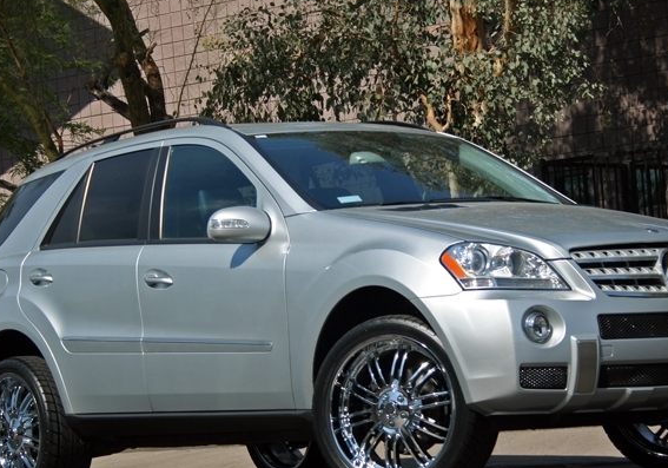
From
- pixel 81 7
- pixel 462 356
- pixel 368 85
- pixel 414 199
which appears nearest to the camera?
pixel 462 356

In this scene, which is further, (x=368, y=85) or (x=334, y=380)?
(x=368, y=85)

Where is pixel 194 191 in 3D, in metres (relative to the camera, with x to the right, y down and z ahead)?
(-0.72, -0.22, 7.56)

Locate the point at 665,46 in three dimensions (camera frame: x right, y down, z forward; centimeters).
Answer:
(397, -225, 1745)

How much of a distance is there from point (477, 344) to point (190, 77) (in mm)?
16055

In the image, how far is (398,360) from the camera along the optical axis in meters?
6.34

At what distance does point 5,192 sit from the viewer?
26058 mm

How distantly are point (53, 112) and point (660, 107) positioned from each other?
989 centimetres

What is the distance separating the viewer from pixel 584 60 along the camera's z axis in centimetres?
1514

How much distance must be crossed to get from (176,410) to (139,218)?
3.50ft

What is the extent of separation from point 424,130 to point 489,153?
392 millimetres

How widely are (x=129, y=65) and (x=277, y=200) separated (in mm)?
7295

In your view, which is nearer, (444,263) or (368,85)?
(444,263)

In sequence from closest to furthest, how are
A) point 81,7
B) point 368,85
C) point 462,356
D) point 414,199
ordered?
point 462,356 → point 414,199 → point 368,85 → point 81,7

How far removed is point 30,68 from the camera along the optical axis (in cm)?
1640

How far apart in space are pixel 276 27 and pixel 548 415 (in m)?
10.2

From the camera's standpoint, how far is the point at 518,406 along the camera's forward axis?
5981 millimetres

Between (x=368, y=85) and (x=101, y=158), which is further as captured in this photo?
(x=368, y=85)

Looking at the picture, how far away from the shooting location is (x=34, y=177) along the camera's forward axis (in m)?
8.94

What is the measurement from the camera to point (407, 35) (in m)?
13.9

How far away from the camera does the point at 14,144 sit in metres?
18.9

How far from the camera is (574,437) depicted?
1025cm

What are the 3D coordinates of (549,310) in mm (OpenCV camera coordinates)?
(880, 313, 5947)
